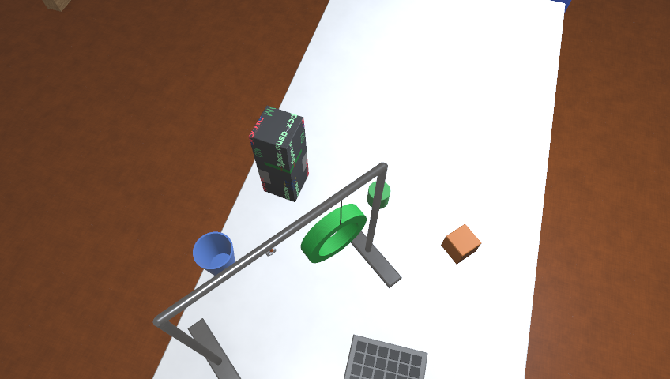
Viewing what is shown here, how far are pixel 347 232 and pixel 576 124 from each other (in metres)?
1.67

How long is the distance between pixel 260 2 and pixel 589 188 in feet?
5.86

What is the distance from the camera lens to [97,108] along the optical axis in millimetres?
2043

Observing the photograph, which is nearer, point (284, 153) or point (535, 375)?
point (284, 153)

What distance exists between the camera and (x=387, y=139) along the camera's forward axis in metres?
1.00

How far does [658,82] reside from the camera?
83.74 inches

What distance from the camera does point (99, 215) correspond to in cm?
179.3

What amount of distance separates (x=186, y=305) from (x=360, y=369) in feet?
1.21

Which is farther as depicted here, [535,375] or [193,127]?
[193,127]

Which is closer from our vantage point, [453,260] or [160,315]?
[160,315]

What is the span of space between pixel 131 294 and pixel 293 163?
113.2cm

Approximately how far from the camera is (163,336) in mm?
1577

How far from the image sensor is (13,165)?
6.237 ft

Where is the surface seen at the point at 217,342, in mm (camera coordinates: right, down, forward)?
(-202, 263, 790)

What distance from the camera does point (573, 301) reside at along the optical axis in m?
1.64

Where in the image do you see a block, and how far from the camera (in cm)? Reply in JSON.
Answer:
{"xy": [461, 243], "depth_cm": 83.9}

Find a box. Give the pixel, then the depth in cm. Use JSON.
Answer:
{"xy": [280, 152], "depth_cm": 77.6}

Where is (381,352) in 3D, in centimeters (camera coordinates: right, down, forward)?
(7.8, 27.5, 77.6)

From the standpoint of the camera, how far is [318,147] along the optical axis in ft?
3.26
